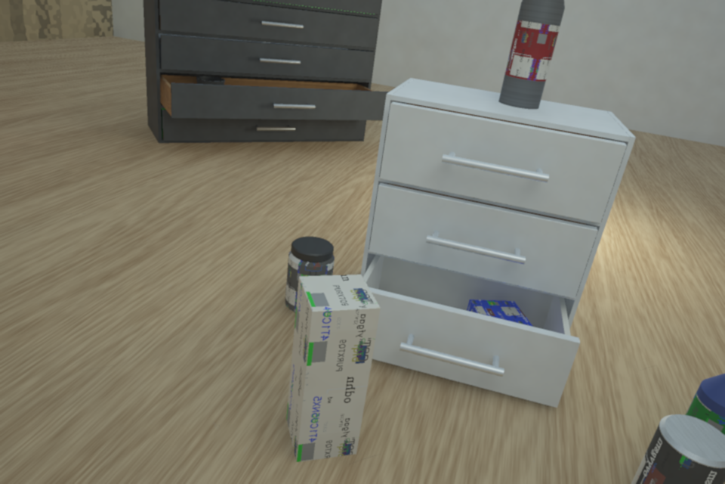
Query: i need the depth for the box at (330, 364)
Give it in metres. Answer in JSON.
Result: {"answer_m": 0.567}
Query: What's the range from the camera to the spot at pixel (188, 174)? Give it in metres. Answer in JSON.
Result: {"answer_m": 1.414}
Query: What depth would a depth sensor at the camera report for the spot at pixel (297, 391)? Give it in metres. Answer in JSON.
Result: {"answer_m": 0.607}
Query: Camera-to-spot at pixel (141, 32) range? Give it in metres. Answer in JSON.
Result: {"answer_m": 3.507}
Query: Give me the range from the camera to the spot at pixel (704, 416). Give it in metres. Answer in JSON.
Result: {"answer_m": 0.676}
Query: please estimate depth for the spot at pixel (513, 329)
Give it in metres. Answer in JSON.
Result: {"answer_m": 0.718}
